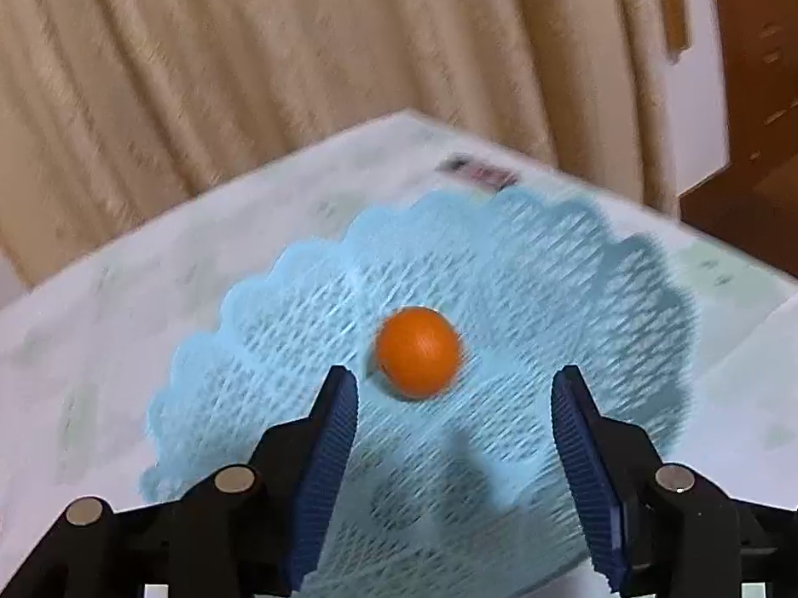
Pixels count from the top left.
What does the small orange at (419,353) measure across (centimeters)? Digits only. 3.3
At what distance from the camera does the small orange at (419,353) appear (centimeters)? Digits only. 20.3
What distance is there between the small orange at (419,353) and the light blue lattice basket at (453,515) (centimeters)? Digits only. 6.4
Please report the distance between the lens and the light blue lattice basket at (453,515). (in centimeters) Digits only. 17.1
